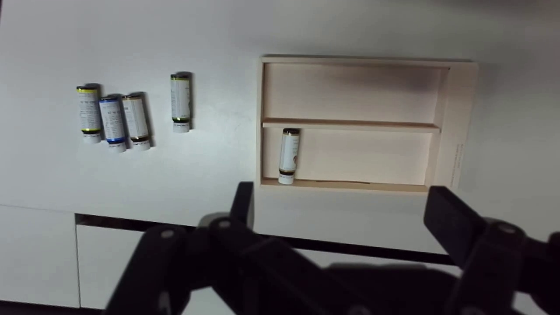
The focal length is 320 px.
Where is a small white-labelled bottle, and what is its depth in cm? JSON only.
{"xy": [290, 134], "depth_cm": 43.8}
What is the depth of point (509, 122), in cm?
45.7
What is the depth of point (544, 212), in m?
0.49
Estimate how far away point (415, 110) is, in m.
0.45
